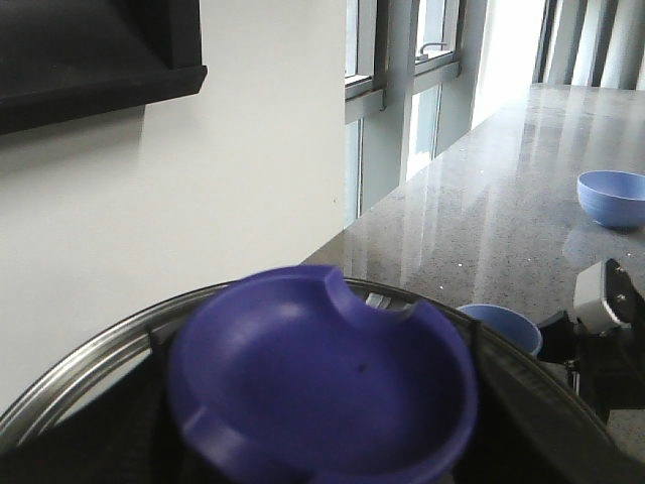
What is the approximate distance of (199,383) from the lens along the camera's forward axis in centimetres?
9.6

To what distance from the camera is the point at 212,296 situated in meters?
0.115

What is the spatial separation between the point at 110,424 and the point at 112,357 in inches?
3.72

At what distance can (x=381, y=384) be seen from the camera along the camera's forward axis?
10.7cm

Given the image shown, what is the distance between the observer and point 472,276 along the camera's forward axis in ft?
2.433

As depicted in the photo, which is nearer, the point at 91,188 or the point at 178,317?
the point at 178,317

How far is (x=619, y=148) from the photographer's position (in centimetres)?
132.7

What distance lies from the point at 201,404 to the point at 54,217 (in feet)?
1.189

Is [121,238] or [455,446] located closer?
[455,446]

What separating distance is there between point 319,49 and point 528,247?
0.462 meters

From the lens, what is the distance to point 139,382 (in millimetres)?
90

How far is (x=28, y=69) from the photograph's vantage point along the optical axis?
1.019ft

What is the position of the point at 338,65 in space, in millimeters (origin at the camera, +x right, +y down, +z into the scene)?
(22, -227, 722)

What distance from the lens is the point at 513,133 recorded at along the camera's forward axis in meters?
1.483

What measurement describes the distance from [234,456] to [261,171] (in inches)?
21.61

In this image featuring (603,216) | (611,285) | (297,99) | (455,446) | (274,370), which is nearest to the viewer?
(455,446)

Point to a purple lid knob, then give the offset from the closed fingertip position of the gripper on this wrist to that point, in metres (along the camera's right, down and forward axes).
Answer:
(323, 387), offset (0.000, 0.002, -0.010)

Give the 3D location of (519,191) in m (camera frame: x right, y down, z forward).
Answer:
(0.413, -0.065, 1.049)
